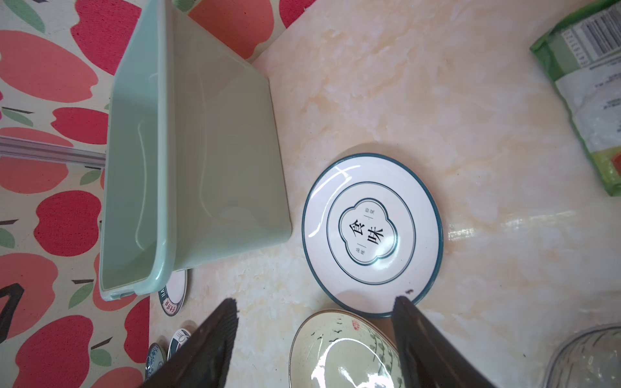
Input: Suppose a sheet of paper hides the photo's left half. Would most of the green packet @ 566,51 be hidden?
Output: no
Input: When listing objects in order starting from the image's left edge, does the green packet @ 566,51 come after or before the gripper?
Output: after
